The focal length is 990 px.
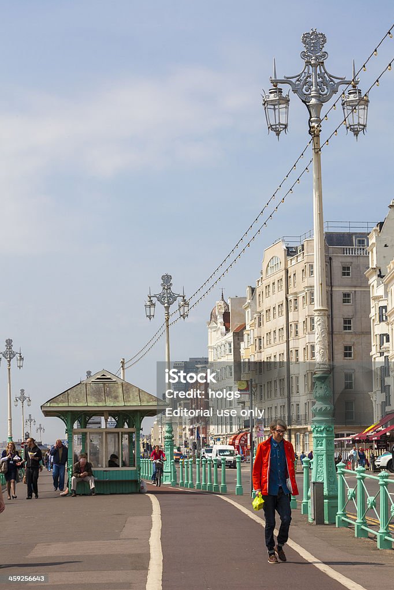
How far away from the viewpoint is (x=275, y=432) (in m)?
12.1

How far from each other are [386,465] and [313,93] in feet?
116

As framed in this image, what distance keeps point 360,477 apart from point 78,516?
7.90 metres

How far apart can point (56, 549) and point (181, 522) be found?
14.1ft

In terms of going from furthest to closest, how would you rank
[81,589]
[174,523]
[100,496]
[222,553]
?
[100,496] → [174,523] → [222,553] → [81,589]

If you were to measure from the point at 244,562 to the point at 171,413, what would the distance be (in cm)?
2565

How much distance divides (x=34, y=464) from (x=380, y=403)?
48.9m

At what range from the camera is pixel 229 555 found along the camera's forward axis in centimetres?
1245

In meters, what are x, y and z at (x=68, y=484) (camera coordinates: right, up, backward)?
(-3.77, -5.55, -29.11)

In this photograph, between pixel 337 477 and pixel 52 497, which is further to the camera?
pixel 52 497

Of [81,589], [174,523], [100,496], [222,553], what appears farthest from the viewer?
[100,496]

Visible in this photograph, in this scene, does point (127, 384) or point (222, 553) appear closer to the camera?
point (222, 553)

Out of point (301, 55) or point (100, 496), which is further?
point (100, 496)

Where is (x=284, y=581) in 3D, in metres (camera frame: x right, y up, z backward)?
(0.90, -2.95, -10.24)

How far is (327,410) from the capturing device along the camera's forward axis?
1784cm

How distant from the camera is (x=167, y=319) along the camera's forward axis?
4434 cm

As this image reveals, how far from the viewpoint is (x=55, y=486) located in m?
32.3

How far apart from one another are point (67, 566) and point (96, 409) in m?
17.7

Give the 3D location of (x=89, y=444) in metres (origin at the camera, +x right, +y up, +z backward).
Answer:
(-3.18, -4.43, -29.45)

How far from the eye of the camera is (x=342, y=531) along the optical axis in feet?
52.7

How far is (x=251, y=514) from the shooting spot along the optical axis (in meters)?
20.1

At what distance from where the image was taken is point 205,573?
10.8m

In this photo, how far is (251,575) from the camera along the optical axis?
1066cm
